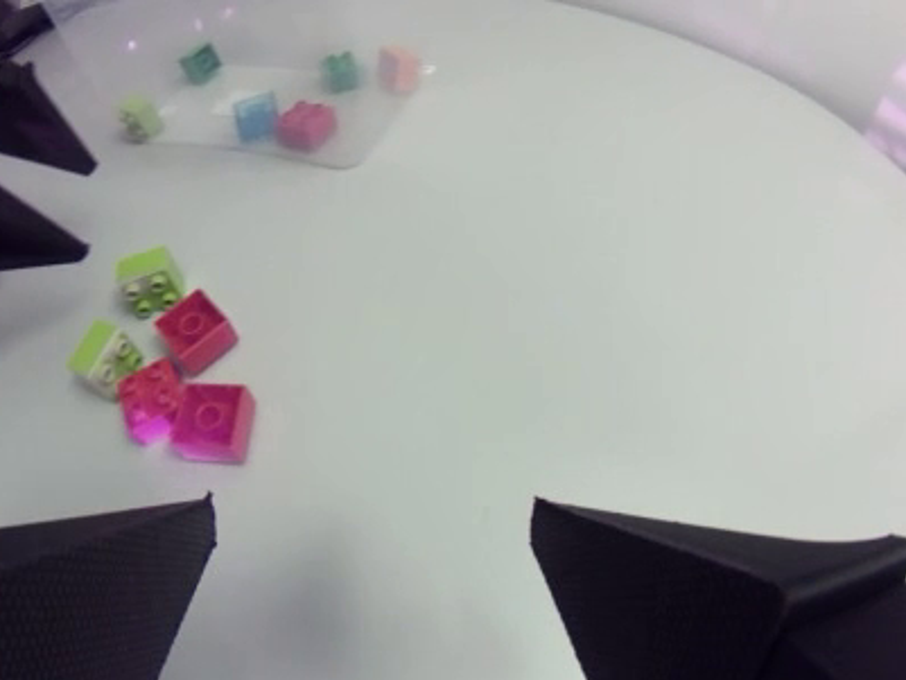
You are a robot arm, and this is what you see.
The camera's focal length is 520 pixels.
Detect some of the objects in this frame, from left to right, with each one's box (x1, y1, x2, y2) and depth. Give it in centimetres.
1. clear plastic tray: [43, 0, 432, 167]; 32.4 cm
2. lime green toy block: [68, 321, 145, 400]; 23.6 cm
3. teal toy block: [115, 246, 185, 319]; 26.1 cm
4. pink toy block: [117, 359, 183, 445]; 23.4 cm
5. teal toy block: [117, 97, 163, 142]; 35.1 cm
6. red toy block: [154, 289, 237, 375]; 24.7 cm
7. red toy block: [172, 384, 255, 463]; 22.9 cm
8. teal toy block: [181, 43, 221, 86]; 39.5 cm
9. blue toy block: [233, 93, 278, 142]; 32.4 cm
10. pink toy block: [276, 102, 337, 151]; 32.1 cm
11. teal toy block: [321, 52, 359, 93]; 36.0 cm
12. pink toy block: [380, 45, 420, 95]; 35.1 cm

